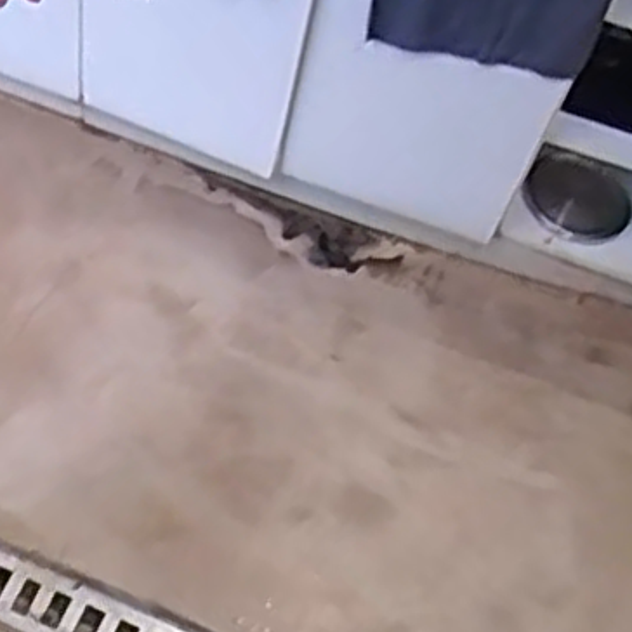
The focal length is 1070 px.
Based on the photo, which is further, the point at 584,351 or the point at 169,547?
the point at 584,351

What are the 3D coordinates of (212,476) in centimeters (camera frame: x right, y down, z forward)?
(-15.2, 23.2, 155.1)

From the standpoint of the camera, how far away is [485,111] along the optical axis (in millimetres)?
1638

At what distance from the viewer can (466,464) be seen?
1.64 meters

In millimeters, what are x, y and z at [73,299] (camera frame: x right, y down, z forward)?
(-389, -26, 1678)

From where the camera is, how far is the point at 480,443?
167.3 centimetres

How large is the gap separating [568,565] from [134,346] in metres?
0.71

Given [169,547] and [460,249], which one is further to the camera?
[460,249]

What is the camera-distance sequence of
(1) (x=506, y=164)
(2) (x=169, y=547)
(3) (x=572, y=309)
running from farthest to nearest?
(3) (x=572, y=309) > (1) (x=506, y=164) > (2) (x=169, y=547)

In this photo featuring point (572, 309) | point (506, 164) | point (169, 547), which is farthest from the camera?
point (572, 309)

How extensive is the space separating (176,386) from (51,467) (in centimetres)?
23.0

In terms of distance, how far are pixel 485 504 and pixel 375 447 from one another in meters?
0.17

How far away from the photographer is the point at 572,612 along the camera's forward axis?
1557mm

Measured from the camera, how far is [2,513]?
146.8 cm

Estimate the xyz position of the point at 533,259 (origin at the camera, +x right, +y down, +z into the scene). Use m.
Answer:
(0.361, -0.097, 1.881)

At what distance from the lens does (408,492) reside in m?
1.58

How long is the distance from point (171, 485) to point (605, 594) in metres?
0.62

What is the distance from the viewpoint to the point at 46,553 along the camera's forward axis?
1454 mm

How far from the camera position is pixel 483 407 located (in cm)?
173.2

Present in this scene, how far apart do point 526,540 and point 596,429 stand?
0.24 m

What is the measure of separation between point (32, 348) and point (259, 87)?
0.54m

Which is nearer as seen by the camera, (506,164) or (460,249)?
(506,164)

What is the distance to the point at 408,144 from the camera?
5.646ft
